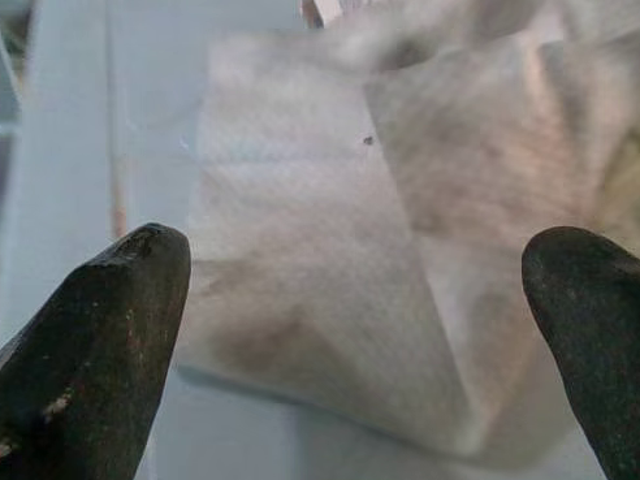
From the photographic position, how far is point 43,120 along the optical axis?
7.54 inches

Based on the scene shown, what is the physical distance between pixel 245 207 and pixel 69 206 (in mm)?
61

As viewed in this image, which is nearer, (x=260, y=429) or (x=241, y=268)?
(x=260, y=429)

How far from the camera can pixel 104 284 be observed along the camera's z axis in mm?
73

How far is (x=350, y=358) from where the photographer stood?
12.1 centimetres

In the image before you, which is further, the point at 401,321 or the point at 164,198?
the point at 164,198

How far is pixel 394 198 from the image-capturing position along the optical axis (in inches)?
5.65

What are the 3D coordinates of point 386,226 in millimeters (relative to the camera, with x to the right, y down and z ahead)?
(17, -4, 138)

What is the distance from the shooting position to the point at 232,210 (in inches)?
5.97

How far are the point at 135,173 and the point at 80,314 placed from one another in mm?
112

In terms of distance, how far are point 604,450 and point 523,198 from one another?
0.07 metres

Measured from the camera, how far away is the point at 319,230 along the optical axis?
141 millimetres

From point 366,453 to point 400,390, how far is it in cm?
1.5

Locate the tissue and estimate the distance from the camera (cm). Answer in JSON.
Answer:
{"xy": [416, 229], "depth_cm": 13.3}

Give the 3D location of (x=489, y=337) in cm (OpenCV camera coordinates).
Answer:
(3.8, 2.2, 12.0)

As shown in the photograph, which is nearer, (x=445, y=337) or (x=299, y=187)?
(x=445, y=337)

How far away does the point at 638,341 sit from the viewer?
7.1 cm

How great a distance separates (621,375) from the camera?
7.4 centimetres
